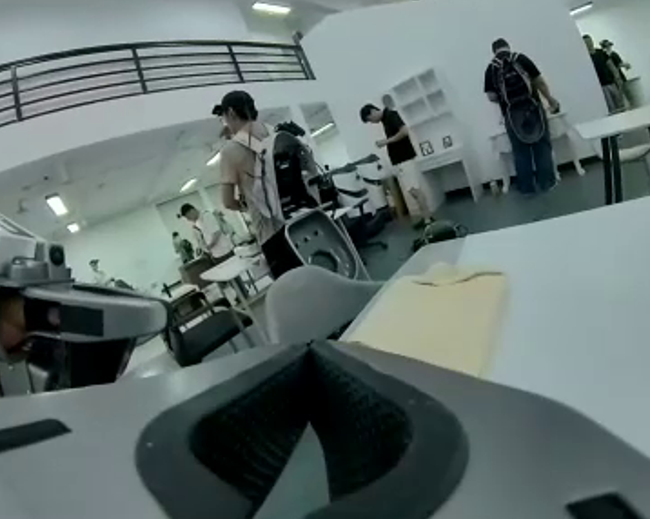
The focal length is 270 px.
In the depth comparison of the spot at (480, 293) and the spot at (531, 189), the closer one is the spot at (480, 293).
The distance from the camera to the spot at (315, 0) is 4.5m.
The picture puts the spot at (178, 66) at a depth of 2.8m.
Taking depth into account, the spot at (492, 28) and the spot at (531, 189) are 2.1m apart.
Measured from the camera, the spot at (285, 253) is 1.4m away.
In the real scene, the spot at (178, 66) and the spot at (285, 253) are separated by 3.4m, point to point.
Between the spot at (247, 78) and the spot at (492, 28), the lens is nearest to the spot at (492, 28).
